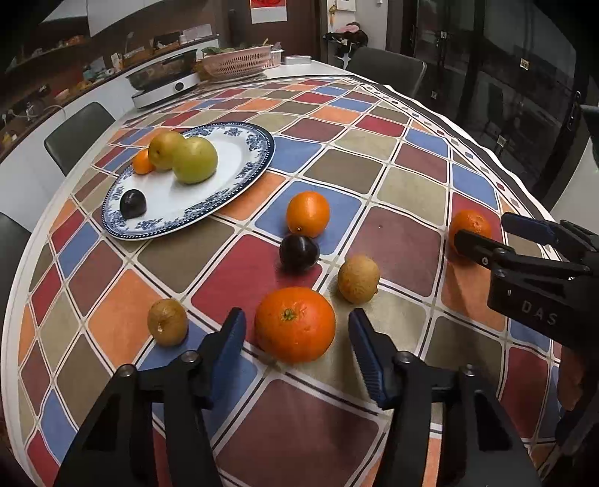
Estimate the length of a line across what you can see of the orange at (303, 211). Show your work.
Physical size ≈ 3.0 cm
Endpoints: (287, 208), (329, 218)
Apparent size = √((329 - 287)² + (218 - 208)²) = 43 px
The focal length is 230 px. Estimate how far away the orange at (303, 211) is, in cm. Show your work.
Distance = focal length · physical size / apparent size = 230 · 3.0 / 43 = 16.0 cm
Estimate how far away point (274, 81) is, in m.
0.494
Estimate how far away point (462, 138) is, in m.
0.290
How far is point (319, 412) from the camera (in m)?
0.101
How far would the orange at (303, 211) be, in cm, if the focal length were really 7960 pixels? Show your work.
Distance = focal length · physical size / apparent size = 7960 · 3.0 / 43 = 555.3 cm
